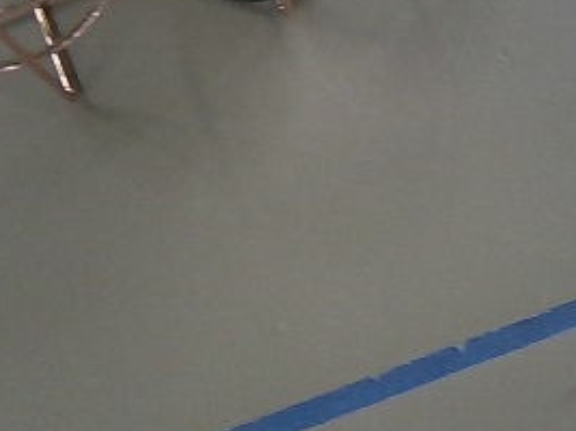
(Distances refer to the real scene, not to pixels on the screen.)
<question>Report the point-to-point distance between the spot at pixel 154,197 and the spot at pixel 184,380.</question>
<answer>around 6.6 centimeters</answer>
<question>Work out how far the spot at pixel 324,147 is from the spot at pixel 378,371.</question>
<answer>around 8.5 centimeters</answer>
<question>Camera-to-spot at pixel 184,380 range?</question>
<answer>around 36.6 centimeters</answer>
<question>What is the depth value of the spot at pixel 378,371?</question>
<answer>around 37.0 centimeters</answer>
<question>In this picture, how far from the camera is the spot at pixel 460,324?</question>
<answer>around 37.4 centimeters</answer>
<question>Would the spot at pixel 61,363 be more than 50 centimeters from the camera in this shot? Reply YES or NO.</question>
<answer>NO</answer>
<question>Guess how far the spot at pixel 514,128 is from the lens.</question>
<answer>around 38.4 centimeters</answer>
